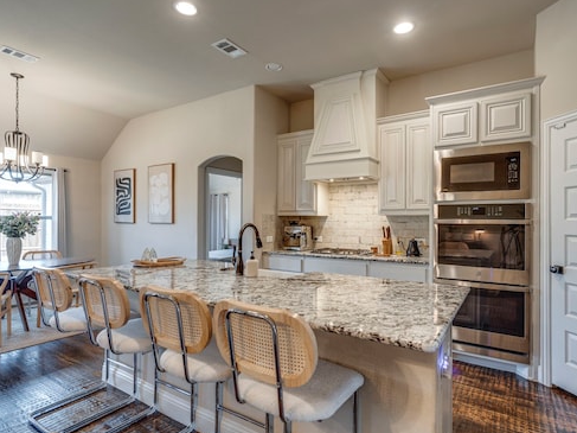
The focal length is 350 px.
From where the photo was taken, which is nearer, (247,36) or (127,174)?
(247,36)

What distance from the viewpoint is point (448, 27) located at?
10.2ft

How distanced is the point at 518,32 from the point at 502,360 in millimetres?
2976

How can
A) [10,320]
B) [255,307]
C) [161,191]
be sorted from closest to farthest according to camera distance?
[255,307], [10,320], [161,191]

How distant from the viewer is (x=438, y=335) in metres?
1.21

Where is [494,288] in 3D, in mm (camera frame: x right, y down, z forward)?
(1831, 642, 3003)

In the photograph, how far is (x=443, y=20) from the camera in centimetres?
299

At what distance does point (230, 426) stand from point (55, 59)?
4.11 m

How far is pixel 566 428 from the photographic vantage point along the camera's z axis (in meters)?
2.16

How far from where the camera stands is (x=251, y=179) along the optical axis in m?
4.50

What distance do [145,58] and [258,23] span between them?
1.49 metres

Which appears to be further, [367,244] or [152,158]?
[152,158]

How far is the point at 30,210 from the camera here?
19.4 feet

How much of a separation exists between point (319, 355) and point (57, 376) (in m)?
2.60

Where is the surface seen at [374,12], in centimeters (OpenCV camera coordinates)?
(73, -170, 289)

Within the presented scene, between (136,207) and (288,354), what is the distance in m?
5.38

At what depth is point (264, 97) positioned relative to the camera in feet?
15.4

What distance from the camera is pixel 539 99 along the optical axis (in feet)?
9.38

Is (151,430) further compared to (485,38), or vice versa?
(485,38)

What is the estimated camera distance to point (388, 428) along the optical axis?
1.51 meters

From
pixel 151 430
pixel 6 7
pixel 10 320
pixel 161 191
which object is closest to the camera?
pixel 151 430

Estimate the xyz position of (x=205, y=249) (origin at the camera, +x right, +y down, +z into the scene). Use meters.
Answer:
(-1.22, 0.49, 5.19)

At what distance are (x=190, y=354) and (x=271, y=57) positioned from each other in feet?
10.2
